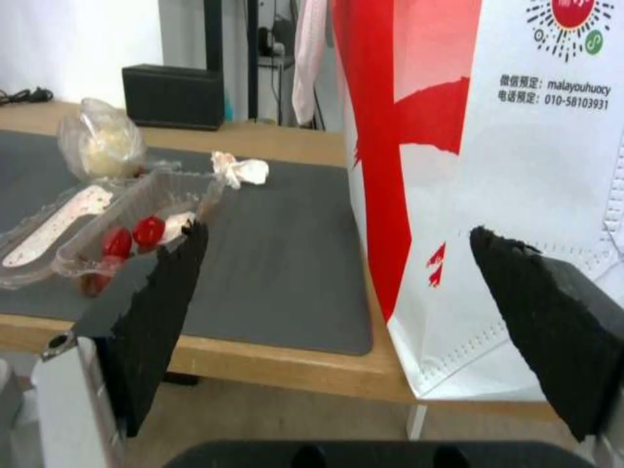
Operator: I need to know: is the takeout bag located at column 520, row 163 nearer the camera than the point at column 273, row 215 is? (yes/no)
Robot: Yes
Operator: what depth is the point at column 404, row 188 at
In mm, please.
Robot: Estimated at 210 mm.
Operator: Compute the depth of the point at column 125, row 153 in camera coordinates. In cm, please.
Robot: Looks like 46 cm.
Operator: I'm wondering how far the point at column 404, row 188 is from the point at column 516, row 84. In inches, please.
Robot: 3 in or so.
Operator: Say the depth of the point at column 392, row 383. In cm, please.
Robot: 26 cm from the camera.
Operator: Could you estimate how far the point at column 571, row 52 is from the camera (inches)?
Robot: It's about 7 in away.
